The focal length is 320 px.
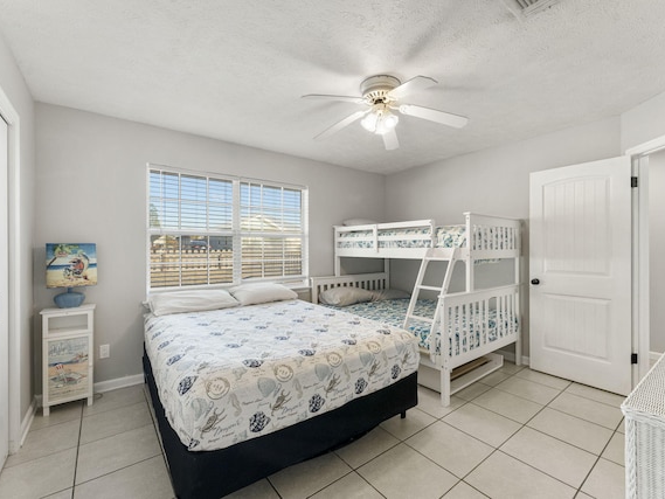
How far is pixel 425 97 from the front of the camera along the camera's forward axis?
8.26 ft

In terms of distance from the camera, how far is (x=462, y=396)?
8.96 ft

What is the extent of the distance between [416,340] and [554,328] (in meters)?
1.76

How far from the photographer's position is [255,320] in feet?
8.79

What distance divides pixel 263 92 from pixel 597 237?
320 centimetres

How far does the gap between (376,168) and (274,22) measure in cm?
319

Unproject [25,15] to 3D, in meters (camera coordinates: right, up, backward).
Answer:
(-1.63, 1.24, -1.72)

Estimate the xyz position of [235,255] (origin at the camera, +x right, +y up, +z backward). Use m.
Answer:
(-1.13, -0.07, -3.73)

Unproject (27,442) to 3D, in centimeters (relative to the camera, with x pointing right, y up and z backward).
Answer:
(-201, -128, -214)

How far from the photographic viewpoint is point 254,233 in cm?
386

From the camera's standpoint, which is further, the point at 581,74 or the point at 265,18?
the point at 581,74

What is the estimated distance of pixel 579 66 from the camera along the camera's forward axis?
2057mm

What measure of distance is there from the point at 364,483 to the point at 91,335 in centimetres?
237

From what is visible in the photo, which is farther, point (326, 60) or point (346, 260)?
point (346, 260)

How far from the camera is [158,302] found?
9.61 feet

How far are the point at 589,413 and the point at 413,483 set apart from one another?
5.62 feet

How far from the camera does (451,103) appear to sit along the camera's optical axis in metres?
2.61

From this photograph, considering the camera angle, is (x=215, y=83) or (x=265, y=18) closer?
(x=265, y=18)

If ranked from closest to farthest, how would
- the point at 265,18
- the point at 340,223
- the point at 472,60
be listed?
1. the point at 265,18
2. the point at 472,60
3. the point at 340,223

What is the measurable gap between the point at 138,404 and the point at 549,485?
296 centimetres

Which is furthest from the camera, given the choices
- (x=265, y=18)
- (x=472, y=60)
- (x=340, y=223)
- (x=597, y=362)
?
(x=340, y=223)

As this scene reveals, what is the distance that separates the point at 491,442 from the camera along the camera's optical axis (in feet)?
6.83

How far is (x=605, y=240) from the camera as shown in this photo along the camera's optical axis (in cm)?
279
